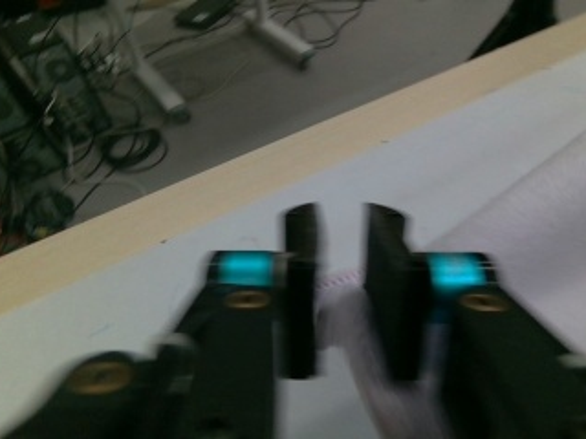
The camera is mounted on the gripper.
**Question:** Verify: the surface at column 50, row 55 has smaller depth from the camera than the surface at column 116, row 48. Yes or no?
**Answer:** yes

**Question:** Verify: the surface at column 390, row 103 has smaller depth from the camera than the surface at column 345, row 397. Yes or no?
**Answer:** no

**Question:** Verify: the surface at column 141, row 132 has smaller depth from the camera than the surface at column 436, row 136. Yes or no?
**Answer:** no

